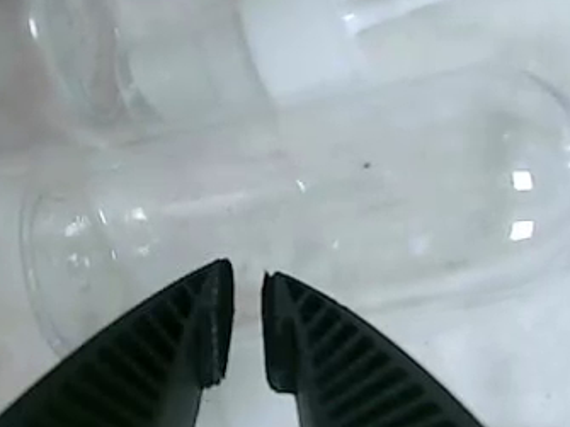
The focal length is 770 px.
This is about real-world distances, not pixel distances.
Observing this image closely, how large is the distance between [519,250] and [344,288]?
0.038 meters

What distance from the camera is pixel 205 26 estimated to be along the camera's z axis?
0.143 m

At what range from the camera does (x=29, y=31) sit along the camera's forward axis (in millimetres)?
145

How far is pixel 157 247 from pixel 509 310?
0.077 metres

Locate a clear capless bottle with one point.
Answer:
[324,228]

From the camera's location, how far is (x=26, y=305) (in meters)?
0.168

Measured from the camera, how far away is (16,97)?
0.490 ft

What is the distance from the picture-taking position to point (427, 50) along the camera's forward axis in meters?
0.145

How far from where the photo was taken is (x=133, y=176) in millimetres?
158

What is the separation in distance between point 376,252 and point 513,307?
0.107 feet

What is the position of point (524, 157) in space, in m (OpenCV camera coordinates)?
(0.048, -0.011, 0.152)

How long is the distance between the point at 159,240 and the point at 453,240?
6.2cm

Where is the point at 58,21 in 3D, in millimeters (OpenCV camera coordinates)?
(-43, -36, 146)

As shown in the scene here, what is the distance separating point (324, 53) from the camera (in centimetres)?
14.4

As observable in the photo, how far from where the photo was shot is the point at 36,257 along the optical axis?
0.164m
